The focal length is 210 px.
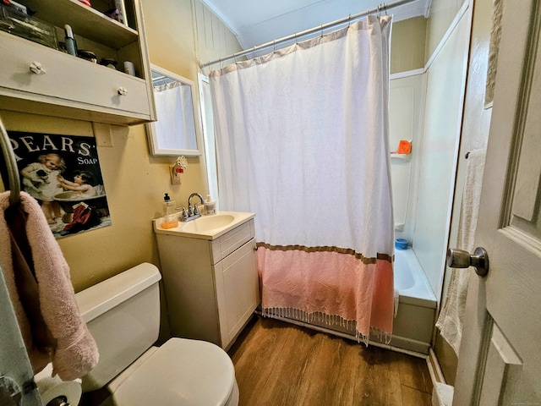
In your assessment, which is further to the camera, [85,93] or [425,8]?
[425,8]

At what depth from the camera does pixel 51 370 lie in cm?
71

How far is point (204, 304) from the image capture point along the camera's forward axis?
1.25 meters

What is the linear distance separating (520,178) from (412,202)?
1.82 m

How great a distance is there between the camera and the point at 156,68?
1298mm

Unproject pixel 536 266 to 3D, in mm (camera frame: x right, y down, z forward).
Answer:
(428, 101, 341)

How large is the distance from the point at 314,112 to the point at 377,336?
1.54 metres

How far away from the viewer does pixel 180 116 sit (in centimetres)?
148

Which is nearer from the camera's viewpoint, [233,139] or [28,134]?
[28,134]

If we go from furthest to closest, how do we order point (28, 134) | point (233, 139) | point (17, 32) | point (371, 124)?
point (233, 139) → point (371, 124) → point (28, 134) → point (17, 32)

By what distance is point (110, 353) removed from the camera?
86 centimetres

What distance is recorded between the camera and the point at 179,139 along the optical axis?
1458mm

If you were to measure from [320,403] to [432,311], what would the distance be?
846mm

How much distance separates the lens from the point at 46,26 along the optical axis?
0.77 meters

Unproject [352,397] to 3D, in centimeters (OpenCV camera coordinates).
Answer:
(44, 105, 114)

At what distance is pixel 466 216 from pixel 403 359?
3.55 ft

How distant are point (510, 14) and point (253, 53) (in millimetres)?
1787

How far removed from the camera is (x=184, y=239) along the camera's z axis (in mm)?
1223

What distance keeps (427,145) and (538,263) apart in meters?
1.63

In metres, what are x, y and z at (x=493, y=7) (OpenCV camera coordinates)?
(0.72, -0.63, 0.68)

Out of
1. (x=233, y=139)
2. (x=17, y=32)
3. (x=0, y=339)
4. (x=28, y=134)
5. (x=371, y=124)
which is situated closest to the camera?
(x=0, y=339)

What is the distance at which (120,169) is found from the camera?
1134 millimetres

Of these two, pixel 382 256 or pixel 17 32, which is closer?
pixel 17 32
